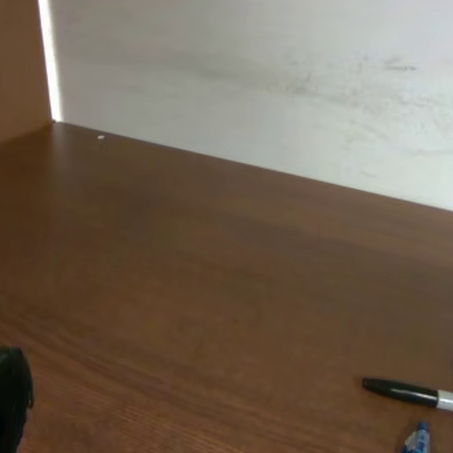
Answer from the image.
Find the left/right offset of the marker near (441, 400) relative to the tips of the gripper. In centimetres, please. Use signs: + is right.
13.1
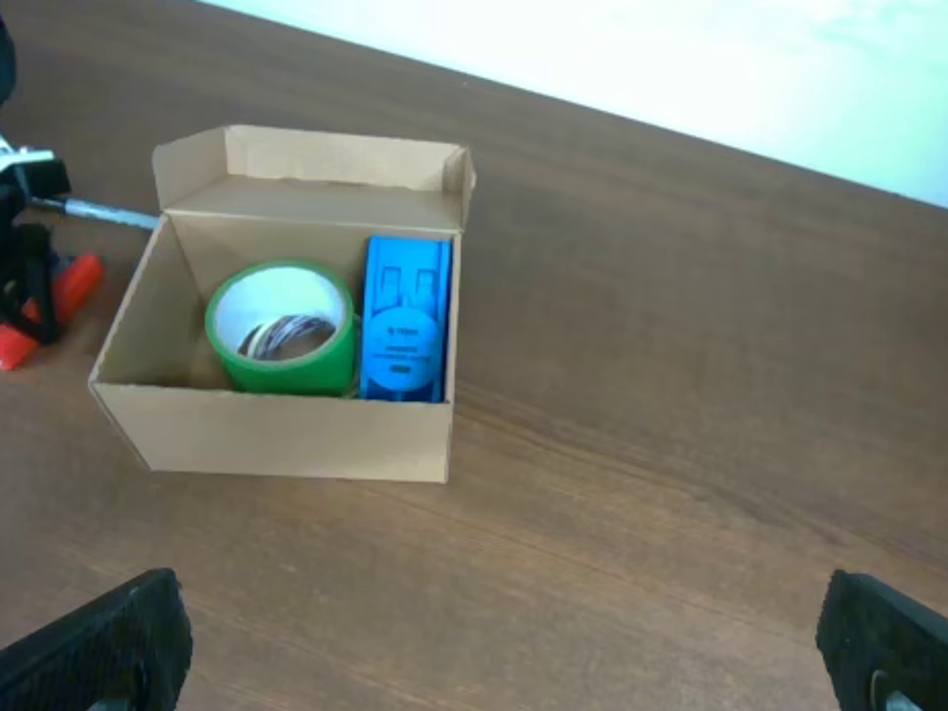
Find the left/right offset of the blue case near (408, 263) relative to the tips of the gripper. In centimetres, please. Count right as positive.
-6.9
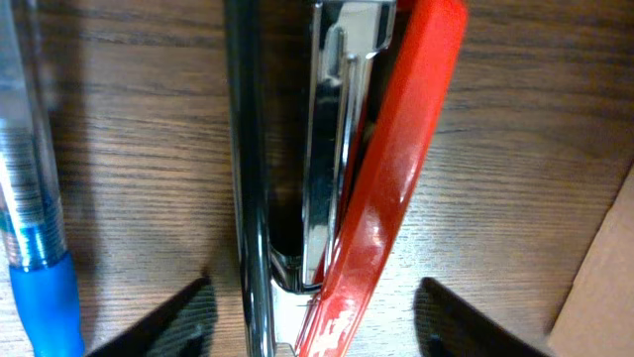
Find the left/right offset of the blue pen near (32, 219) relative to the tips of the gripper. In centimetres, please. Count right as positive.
-6.1
